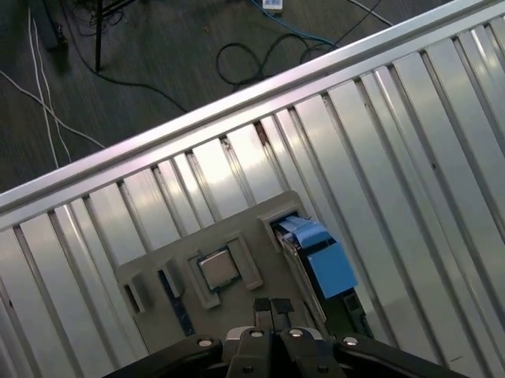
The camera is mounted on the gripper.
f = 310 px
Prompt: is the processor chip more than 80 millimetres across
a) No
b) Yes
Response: a

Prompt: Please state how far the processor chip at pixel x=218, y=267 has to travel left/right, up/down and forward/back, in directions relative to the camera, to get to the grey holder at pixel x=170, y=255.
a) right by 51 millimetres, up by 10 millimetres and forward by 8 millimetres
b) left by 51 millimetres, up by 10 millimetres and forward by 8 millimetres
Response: b

